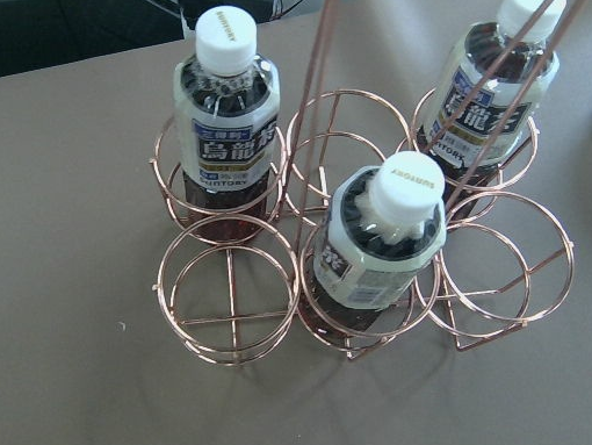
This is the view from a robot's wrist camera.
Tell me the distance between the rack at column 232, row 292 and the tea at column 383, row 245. 197 mm
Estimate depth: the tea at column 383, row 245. 275 mm
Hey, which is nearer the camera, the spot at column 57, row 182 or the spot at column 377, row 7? the spot at column 57, row 182
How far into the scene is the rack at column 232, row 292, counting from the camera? 441 mm
